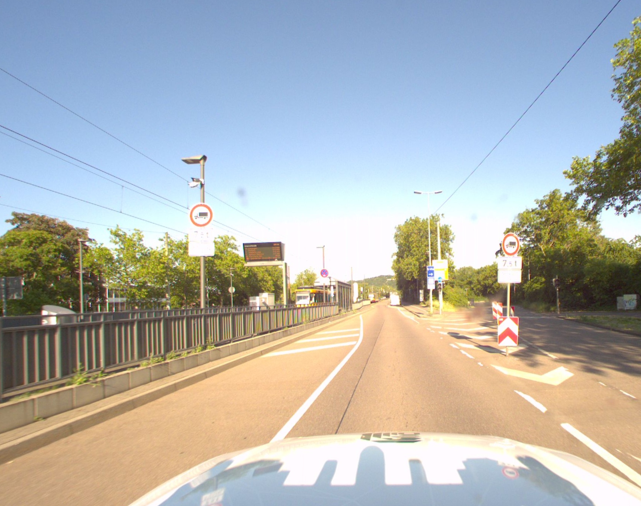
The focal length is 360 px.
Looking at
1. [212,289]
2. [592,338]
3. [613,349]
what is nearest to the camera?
[613,349]

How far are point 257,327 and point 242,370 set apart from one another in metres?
3.17

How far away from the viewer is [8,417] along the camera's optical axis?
4.52m

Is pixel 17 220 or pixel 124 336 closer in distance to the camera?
pixel 124 336

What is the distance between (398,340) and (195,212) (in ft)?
28.4

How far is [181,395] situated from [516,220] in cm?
4242

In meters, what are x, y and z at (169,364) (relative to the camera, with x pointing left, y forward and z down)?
(2.78, 7.33, 2.13)

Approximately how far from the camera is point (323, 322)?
21.3 m

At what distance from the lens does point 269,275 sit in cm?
8261

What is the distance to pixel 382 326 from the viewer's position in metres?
22.5

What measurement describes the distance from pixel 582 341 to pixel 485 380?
8.05 m

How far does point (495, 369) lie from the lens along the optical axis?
7.43 meters

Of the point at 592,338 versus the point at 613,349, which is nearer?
the point at 613,349

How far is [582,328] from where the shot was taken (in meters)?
16.2

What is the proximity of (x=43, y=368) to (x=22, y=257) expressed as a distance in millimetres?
41787

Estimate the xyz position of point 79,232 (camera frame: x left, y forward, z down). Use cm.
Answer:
(2625, 4690, -191)

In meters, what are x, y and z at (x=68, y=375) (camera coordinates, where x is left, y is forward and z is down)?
(3.32, 5.46, 1.67)

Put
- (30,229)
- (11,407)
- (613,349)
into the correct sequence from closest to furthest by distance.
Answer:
(11,407)
(613,349)
(30,229)

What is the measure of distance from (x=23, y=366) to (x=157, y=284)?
51413 mm

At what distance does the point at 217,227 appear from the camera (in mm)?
9560

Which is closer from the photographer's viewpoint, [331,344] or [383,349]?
[383,349]

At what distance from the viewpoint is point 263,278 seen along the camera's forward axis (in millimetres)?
79608

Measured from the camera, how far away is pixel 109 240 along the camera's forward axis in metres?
47.4
